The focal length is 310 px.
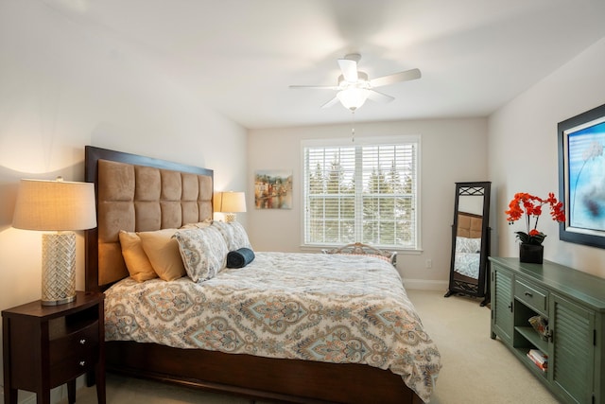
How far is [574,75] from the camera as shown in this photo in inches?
104

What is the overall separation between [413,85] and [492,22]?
1165mm

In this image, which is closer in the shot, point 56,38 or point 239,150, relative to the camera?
point 56,38

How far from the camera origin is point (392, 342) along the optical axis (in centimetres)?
179

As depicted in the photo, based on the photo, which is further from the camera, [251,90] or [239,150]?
[239,150]

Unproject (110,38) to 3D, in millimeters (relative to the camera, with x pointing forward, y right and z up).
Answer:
(2416, -1515, 1288)

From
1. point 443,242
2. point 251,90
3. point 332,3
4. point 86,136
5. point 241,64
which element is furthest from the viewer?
point 443,242

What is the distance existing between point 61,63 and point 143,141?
2.80 feet

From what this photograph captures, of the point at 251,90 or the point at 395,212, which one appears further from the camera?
the point at 395,212

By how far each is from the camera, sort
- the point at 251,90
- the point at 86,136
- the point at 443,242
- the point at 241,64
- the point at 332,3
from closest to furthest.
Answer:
the point at 332,3
the point at 86,136
the point at 241,64
the point at 251,90
the point at 443,242

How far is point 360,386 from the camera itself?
1863 millimetres

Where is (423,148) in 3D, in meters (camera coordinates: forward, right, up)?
(4.65, 1.84, 0.82)

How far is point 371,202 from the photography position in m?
4.88

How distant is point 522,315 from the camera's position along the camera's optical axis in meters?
2.65

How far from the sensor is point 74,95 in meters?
2.19

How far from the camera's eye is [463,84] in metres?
3.26

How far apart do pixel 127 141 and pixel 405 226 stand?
3864 mm

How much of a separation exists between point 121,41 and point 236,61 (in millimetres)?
903

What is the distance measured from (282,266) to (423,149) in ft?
9.79

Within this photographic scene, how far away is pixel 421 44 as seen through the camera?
2438 millimetres

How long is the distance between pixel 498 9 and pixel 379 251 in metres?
3.13

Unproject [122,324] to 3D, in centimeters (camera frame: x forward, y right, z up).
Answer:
(213, -125, -86)

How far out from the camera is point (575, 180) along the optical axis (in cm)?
254
